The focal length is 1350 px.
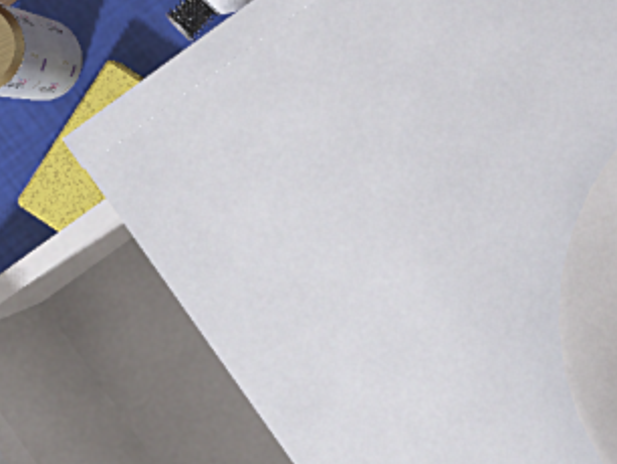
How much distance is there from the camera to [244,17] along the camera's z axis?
0.408 m

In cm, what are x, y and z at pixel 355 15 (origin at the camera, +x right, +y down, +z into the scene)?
(1.4, -6.5, 40.5)

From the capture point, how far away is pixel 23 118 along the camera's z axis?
0.893 metres

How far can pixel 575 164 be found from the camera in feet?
1.320

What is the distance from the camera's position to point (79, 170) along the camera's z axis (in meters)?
0.864

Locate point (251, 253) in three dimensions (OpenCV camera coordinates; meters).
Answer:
(-0.018, 0.006, 0.413)

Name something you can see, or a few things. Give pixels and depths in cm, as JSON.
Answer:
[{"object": "can", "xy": [5, 51], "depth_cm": 75.5}]

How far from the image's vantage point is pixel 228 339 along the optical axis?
1.363ft

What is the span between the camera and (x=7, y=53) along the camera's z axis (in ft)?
2.477

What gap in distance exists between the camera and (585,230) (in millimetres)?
387

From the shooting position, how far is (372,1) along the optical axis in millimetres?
405
